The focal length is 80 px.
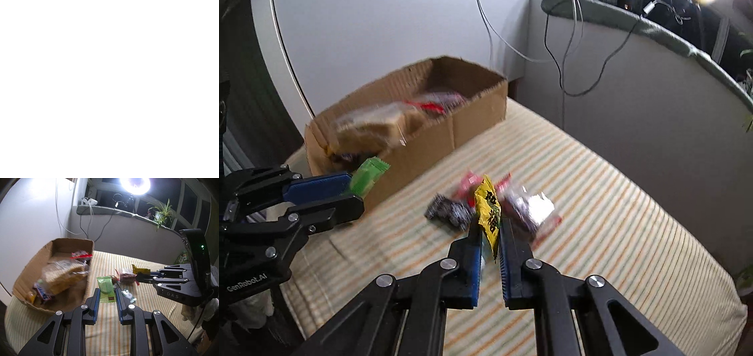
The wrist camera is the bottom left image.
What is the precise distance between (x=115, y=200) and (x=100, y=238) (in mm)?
964

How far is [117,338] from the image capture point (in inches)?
5.04

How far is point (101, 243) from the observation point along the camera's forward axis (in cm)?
67.0

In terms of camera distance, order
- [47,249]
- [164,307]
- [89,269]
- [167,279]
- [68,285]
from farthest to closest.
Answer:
[47,249] → [164,307] → [89,269] → [68,285] → [167,279]

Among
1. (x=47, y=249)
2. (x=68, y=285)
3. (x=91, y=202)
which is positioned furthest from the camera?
(x=91, y=202)

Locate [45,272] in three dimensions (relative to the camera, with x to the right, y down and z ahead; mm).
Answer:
(-126, 8, 135)

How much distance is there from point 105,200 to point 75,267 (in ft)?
4.614

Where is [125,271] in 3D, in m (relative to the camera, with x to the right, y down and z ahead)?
(0.055, 0.008, 0.259)

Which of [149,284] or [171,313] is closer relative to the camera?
[171,313]

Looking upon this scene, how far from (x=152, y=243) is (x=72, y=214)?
2.356 ft

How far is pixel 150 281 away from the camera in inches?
5.79

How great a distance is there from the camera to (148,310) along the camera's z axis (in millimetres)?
191

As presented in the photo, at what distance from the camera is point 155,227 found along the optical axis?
1.856ft

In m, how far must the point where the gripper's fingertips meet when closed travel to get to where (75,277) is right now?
0.066

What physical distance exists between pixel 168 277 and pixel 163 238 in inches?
26.79

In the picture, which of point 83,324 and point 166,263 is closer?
point 83,324

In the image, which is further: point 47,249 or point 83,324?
point 47,249

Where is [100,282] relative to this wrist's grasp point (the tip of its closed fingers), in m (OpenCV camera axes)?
(-0.011, -0.014, 0.001)

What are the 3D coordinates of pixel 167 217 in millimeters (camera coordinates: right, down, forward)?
(531, -458, 498)

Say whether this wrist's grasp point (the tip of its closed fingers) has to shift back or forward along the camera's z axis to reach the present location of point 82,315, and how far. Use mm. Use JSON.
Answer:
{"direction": "back", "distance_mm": 64}

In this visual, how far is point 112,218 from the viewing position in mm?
542

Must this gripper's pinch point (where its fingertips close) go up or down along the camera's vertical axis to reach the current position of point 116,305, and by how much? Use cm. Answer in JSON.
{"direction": "down", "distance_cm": 5.4}

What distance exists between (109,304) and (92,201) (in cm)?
69.3

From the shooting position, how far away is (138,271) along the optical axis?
175mm

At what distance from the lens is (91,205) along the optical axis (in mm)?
485

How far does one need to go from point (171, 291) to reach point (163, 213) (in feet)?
2.514

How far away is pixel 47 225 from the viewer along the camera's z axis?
0.287 metres
